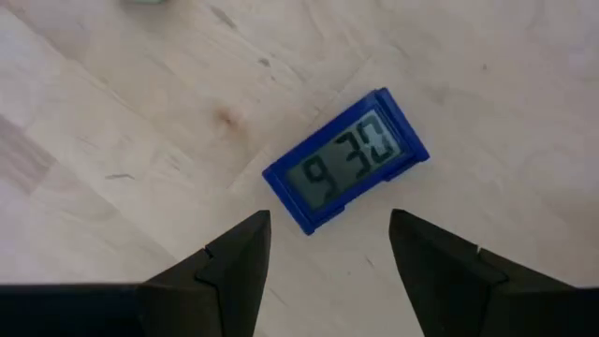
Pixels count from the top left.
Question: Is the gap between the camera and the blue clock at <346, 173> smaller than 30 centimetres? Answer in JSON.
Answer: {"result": true}

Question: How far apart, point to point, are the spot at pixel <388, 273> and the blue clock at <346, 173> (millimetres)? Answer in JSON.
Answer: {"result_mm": 57}

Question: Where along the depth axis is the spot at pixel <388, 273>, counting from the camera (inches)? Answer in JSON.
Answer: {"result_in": 6.0}

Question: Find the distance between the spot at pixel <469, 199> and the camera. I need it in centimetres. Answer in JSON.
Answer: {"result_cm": 14.2}

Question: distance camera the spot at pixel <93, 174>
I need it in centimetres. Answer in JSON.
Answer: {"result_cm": 15.4}

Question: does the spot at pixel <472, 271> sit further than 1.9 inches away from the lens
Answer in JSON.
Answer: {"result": true}

